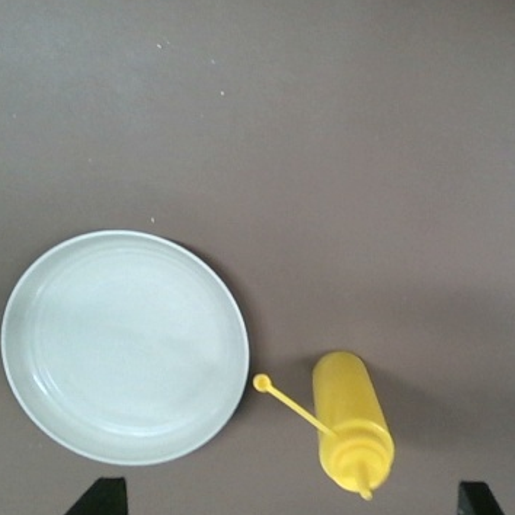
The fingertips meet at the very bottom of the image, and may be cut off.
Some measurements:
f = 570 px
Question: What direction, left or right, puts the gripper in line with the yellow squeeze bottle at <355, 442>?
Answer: right

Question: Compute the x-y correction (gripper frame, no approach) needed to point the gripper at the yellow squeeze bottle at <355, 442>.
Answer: right 2.5cm, down 5.5cm

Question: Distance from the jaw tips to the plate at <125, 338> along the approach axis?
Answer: 31.0cm

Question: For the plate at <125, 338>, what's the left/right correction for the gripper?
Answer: left 16.2cm

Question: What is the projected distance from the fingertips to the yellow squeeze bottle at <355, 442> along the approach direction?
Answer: 17.6cm

